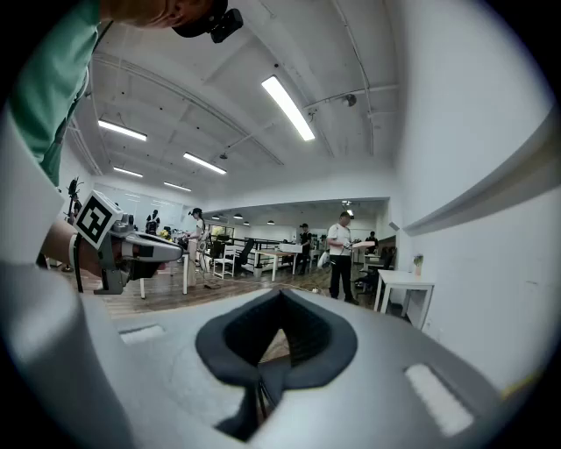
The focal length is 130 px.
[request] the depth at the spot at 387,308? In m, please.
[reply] 1.803 metres
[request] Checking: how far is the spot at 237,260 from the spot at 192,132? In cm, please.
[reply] 395.9 centimetres
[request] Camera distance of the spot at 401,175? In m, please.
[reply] 1.832 metres
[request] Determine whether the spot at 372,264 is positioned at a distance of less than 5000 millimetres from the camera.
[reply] Yes
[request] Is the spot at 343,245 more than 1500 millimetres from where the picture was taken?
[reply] Yes
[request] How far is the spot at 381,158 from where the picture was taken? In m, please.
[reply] 2.414 metres
